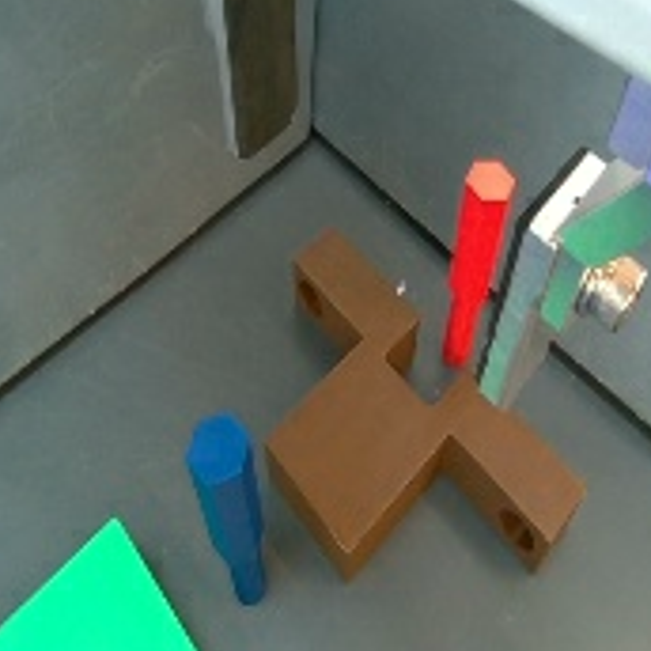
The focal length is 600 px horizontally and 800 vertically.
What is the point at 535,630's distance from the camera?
27.3 cm

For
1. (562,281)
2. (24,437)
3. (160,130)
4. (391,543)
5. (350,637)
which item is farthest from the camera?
(160,130)

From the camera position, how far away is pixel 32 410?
333 mm

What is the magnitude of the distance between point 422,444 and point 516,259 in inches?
7.03

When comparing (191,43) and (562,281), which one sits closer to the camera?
(562,281)

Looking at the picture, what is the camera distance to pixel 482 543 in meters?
0.293

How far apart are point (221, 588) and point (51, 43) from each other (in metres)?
0.245

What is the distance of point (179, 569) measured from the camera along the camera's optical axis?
0.945ft

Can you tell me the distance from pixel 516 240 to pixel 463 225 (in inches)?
6.73

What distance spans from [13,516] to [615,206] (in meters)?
0.304

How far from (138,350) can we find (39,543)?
0.097 metres

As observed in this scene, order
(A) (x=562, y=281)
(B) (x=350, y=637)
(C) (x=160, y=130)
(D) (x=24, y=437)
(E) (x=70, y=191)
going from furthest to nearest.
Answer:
1. (C) (x=160, y=130)
2. (E) (x=70, y=191)
3. (D) (x=24, y=437)
4. (B) (x=350, y=637)
5. (A) (x=562, y=281)

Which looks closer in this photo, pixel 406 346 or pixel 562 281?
pixel 562 281

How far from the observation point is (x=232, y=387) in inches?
13.34

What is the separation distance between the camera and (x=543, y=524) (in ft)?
0.871

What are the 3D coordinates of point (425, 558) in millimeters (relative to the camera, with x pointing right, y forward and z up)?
(50, 290, -87)

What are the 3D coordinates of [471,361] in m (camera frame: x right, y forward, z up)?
(0.085, 0.345, -0.016)

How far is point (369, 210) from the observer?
1.337ft

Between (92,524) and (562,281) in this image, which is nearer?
(562,281)

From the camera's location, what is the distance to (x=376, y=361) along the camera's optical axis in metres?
0.309

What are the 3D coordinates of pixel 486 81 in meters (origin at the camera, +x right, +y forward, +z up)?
(0.100, 0.369, 0.113)

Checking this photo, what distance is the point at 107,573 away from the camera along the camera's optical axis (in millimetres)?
257

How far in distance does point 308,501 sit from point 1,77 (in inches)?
9.43
